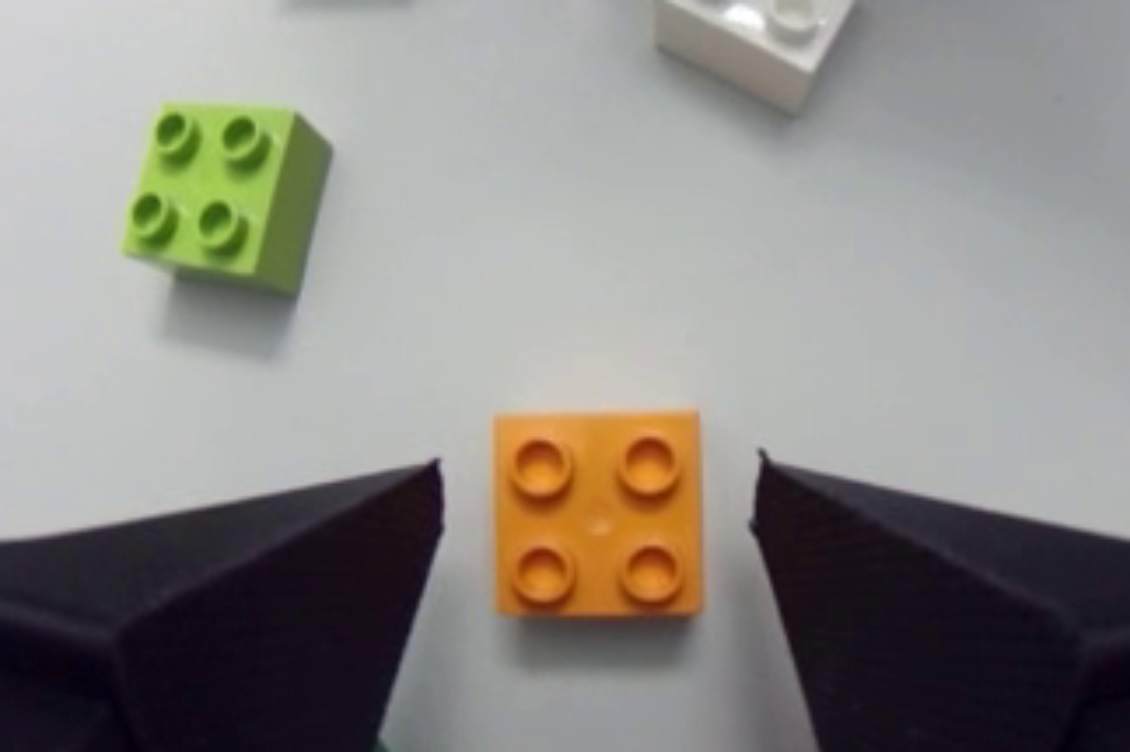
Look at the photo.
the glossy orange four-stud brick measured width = 1.2 inches
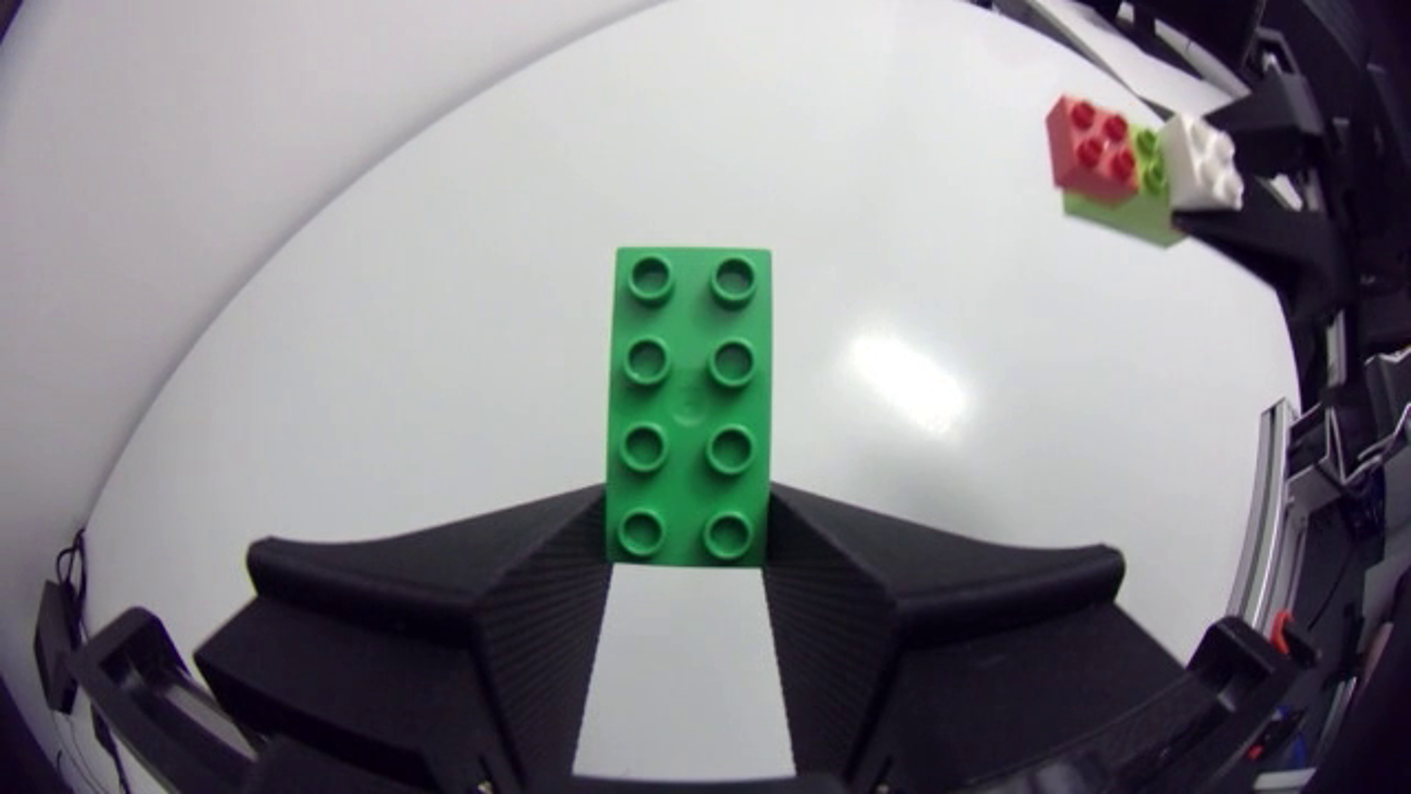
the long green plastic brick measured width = 1.2 inches
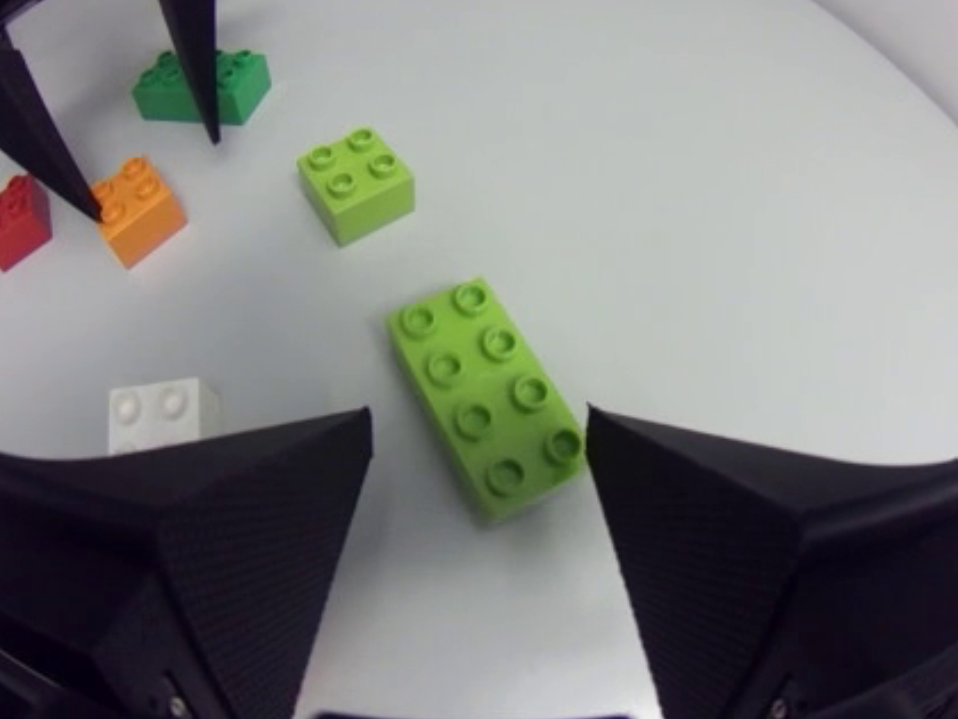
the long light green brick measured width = 1.3 inches
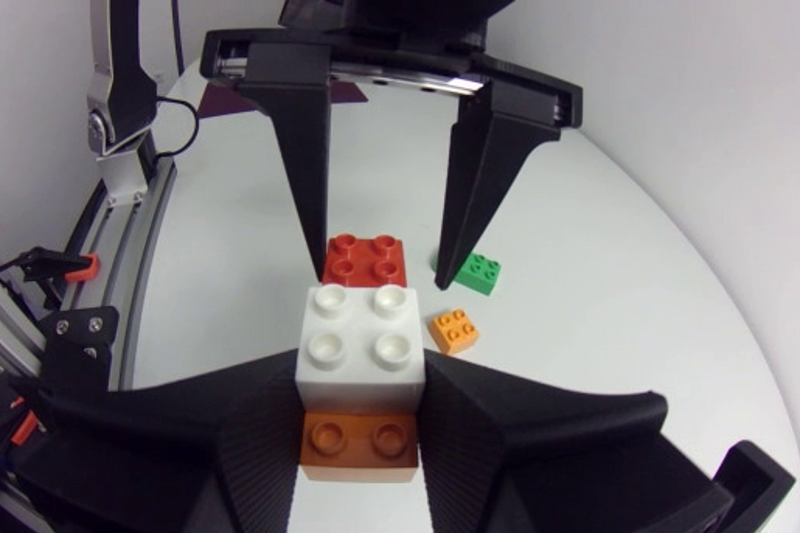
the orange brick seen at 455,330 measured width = 1.4 inches
